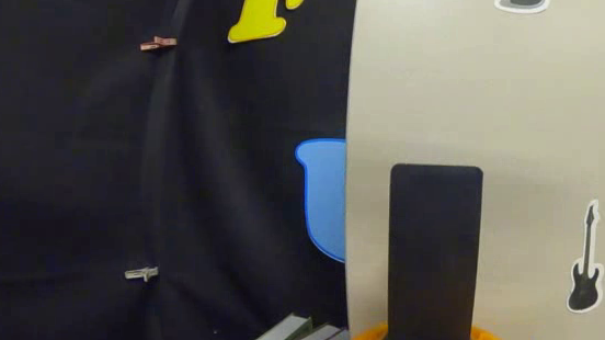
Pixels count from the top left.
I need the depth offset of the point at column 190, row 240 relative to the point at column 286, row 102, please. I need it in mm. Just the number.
146
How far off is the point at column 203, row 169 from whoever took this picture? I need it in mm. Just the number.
851
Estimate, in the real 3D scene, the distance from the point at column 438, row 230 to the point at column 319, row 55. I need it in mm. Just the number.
668
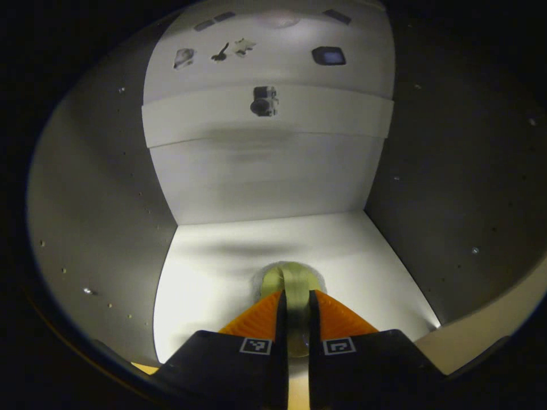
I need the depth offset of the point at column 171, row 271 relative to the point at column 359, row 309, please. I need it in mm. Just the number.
55
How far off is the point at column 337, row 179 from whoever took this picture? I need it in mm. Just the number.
291
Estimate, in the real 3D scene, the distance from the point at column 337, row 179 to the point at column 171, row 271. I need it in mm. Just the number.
312
